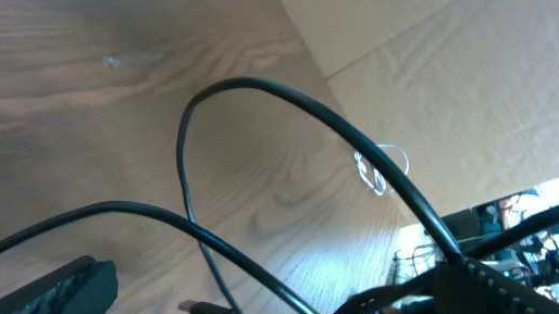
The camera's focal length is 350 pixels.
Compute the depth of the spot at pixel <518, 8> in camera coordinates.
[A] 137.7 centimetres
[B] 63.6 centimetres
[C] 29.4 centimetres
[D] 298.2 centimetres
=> B
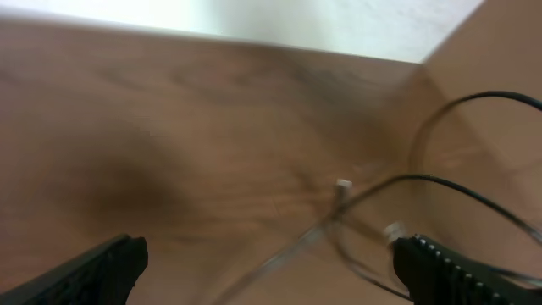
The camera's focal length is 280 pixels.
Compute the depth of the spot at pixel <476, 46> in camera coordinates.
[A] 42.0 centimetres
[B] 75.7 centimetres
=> B
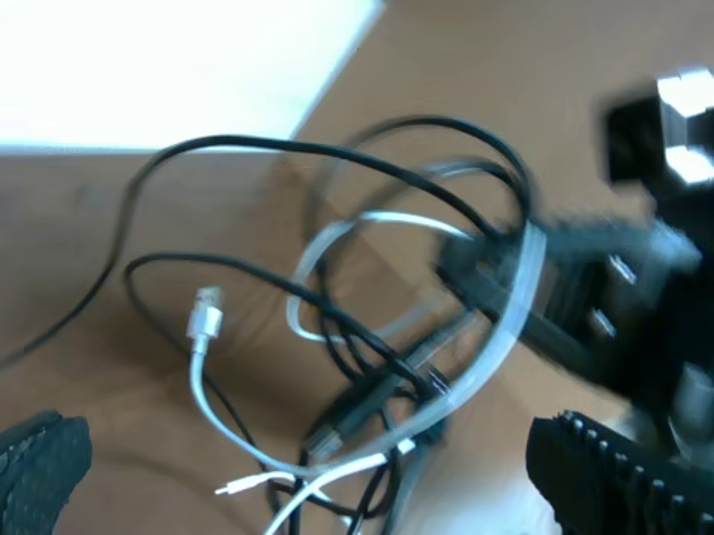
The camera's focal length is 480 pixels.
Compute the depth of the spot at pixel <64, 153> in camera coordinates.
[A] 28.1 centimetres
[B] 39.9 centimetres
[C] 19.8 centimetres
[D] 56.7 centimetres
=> D
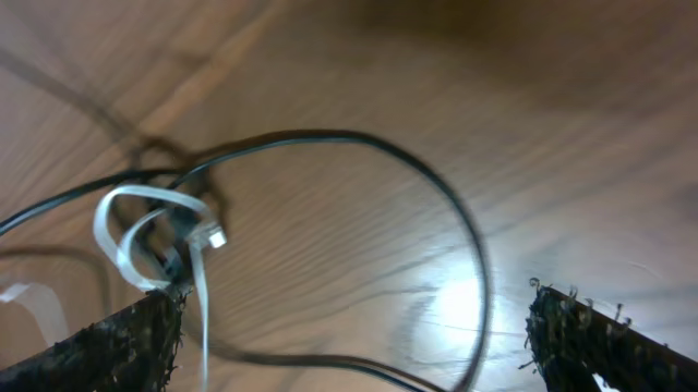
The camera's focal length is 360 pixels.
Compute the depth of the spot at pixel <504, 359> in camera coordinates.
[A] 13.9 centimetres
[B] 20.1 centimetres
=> B
